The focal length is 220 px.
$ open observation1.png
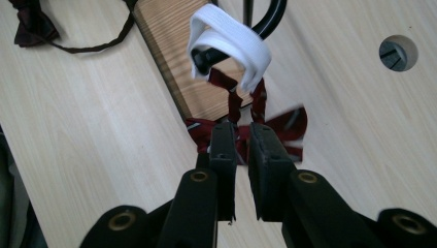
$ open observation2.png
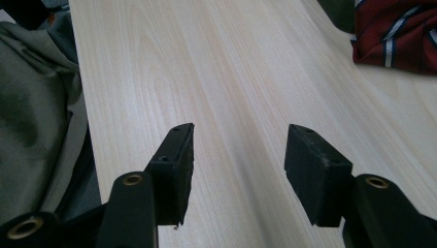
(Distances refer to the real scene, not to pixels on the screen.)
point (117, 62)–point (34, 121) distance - 13.6 cm.
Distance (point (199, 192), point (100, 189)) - 8.2 cm.
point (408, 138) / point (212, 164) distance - 14.1 cm.
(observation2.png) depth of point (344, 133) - 16.4 cm.
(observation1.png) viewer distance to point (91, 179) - 29.1 cm.
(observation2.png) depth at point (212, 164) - 17.2 cm.
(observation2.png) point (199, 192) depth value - 16.7 cm.
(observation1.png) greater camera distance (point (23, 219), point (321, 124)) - Point (23, 219).
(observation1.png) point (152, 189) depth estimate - 28.7 cm.
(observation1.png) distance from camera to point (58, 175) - 29.3 cm.
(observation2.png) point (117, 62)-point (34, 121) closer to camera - Point (117, 62).
